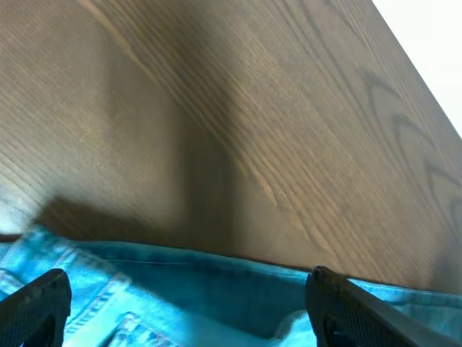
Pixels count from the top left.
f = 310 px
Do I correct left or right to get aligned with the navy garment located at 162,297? left
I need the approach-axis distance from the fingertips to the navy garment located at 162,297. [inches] 7.1
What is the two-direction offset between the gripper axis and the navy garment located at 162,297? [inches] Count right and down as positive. [-1.1, 8.0]
